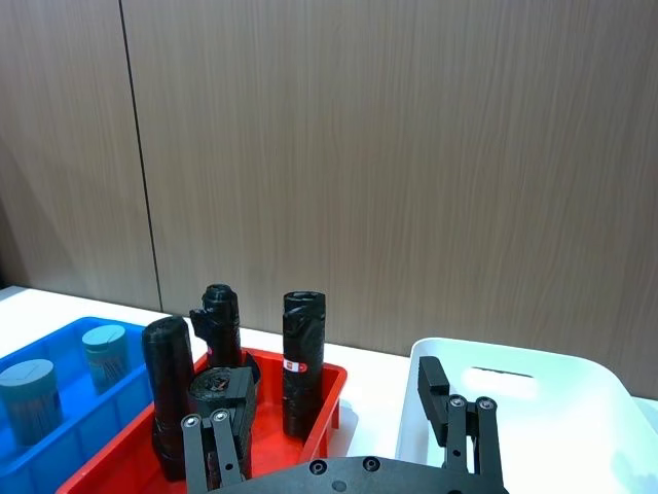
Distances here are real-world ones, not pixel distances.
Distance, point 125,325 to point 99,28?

It's about 45.5 cm.

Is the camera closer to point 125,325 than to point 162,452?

No.

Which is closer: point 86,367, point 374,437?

Point 374,437 is in front.

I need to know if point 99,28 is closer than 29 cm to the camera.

No.

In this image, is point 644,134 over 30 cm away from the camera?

Yes.

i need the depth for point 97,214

Somewhere near 72.8 cm.

